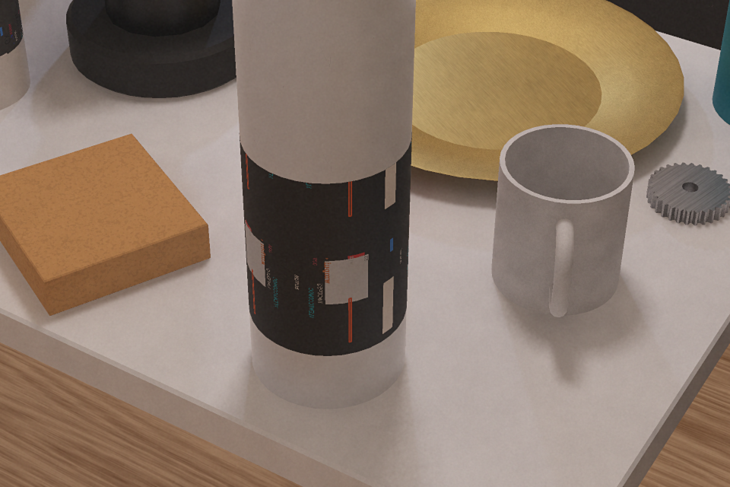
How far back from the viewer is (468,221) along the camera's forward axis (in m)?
0.984

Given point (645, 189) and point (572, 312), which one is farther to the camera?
point (645, 189)

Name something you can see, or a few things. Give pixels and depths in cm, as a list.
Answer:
- gear (689,193): 99.1 cm
- box (96,224): 93.6 cm

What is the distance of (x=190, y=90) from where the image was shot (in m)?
1.087

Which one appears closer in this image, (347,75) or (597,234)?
(347,75)

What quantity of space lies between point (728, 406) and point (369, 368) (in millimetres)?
1235

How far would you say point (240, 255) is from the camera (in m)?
0.956

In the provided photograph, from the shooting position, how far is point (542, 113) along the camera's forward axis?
1.071 meters

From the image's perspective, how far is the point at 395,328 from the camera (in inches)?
33.23

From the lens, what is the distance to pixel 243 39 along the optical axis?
0.729 m

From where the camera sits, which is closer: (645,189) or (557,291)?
(557,291)

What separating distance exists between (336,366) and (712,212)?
289 mm

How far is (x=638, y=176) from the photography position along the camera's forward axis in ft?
3.355

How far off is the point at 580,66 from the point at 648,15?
99.8 cm

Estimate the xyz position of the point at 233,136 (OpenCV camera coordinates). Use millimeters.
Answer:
(-90, -73, 1055)

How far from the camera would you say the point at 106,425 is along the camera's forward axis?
76.65 inches

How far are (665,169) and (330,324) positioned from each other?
30.5 centimetres

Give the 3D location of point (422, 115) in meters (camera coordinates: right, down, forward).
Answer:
(0.040, -0.088, 1.069)
